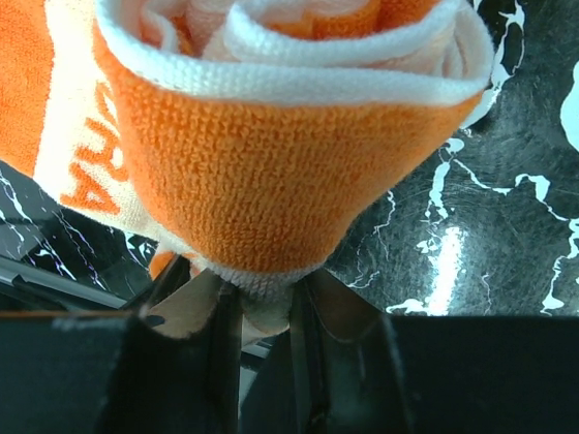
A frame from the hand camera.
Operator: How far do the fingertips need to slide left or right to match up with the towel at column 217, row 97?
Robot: Left 7 mm
